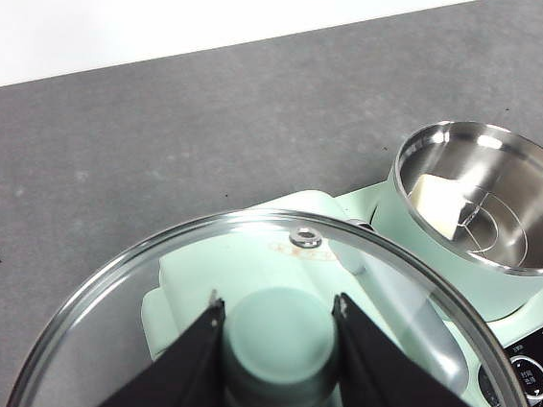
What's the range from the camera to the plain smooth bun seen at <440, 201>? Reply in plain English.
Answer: In this image, the depth of the plain smooth bun seen at <440, 201> is roughly 359 millimeters.
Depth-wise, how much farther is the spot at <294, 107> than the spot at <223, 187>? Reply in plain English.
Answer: The camera's distance to the spot at <294, 107> is greater than its distance to the spot at <223, 187> by 102 millimeters.
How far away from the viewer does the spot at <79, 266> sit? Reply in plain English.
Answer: By my estimate, the spot at <79, 266> is 428 millimeters from the camera.
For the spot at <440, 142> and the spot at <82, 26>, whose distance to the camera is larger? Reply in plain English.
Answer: Of the spot at <440, 142> and the spot at <82, 26>, the one farther from the camera is the spot at <82, 26>.
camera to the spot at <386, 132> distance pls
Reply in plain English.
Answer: Measured from the camera, the spot at <386, 132> is 593 millimeters away.
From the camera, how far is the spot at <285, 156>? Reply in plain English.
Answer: Relative to the camera, the spot at <285, 156> sits at a depth of 546 millimeters.
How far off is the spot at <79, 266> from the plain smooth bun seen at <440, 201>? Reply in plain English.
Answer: The direct distance between the plain smooth bun seen at <440, 201> and the spot at <79, 266> works out to 340 millimeters.
